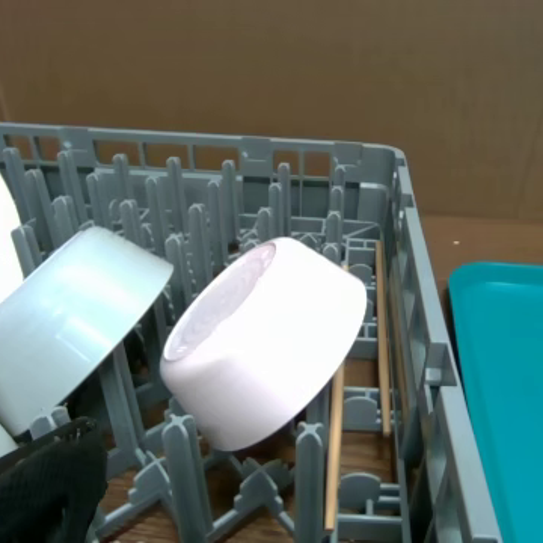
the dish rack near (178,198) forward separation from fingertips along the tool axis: 40.6 centimeters
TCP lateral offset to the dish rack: 16.6 centimeters to the left
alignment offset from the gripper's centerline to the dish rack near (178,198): 16.6 centimeters to the left and 7.8 centimeters down
